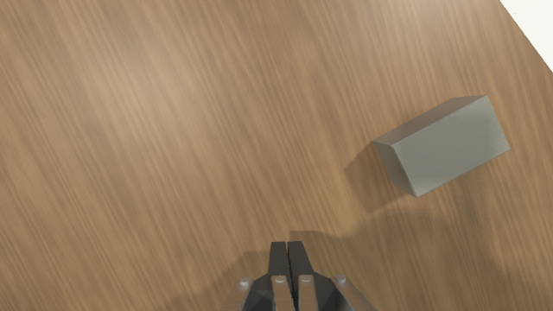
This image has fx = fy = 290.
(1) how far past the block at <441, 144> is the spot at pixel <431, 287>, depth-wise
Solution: 1.8 inches
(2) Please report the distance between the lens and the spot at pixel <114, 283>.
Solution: 7.8 inches
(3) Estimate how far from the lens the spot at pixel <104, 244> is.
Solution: 7.6 inches
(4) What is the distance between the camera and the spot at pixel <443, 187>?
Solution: 7.6 inches
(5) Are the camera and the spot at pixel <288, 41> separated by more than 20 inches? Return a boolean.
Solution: False
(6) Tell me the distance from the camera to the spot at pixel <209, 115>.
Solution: 7.2 inches
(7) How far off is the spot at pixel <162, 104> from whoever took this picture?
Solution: 7.2 inches
